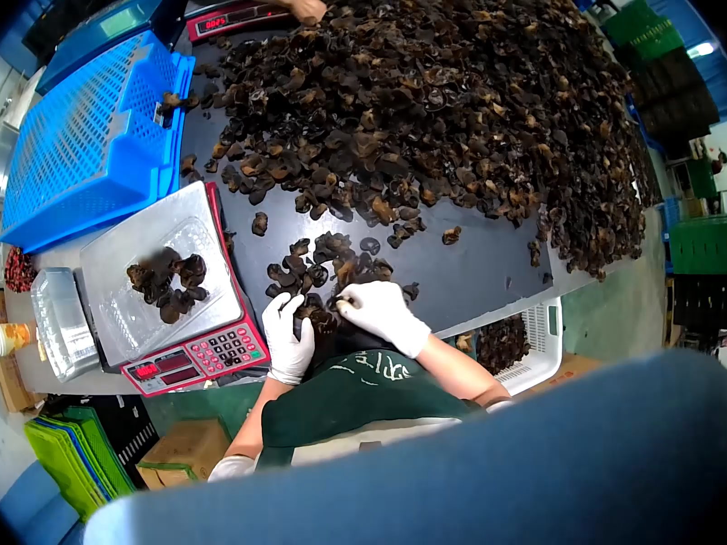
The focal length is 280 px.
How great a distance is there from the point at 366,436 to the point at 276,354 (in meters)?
0.21

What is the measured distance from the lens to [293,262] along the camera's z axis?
0.46 meters

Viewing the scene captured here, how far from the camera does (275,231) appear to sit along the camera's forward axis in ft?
1.56

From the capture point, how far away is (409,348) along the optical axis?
393 millimetres

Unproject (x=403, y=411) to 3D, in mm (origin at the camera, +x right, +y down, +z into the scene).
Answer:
(38, 131, 237)

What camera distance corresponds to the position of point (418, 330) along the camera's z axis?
1.312 ft

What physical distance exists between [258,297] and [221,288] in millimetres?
111

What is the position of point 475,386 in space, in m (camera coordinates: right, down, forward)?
(0.169, 0.171, 0.372)

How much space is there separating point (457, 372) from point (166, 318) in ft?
1.42

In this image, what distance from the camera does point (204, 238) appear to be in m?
0.35

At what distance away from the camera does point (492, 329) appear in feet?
3.20

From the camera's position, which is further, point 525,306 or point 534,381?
point 534,381

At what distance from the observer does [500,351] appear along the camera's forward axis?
960mm

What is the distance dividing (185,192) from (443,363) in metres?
0.46

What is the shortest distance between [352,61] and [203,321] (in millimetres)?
467

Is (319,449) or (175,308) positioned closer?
(319,449)

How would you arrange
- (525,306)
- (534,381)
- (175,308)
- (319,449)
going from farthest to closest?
(534,381), (525,306), (175,308), (319,449)

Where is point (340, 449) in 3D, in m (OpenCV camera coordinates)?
(-0.021, 0.169, 0.228)

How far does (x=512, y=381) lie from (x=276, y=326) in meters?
0.90

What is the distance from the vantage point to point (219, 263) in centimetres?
35.8

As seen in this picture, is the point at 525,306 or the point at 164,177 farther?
the point at 525,306

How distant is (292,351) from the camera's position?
1.291ft

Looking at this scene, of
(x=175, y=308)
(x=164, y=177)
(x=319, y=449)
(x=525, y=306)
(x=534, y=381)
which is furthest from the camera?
(x=534, y=381)
